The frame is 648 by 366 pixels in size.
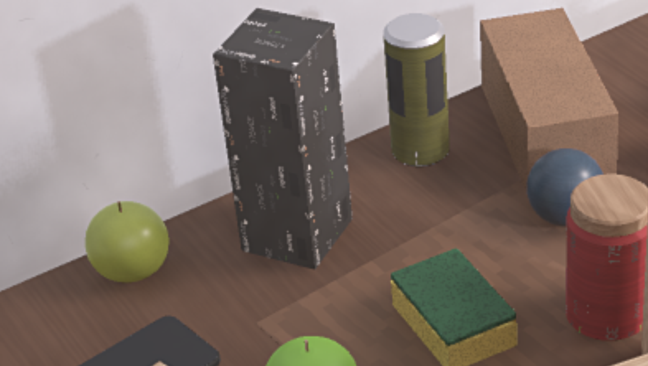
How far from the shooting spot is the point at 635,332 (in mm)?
1334

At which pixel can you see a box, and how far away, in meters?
(284, 136), 1.364 meters

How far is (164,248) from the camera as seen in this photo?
1.428 meters

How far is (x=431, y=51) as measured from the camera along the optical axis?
1469mm

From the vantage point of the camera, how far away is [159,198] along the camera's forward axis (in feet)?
5.256

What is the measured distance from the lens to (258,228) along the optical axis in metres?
1.442

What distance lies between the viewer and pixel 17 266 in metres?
1.552

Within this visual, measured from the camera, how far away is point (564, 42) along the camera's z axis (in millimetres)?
1549
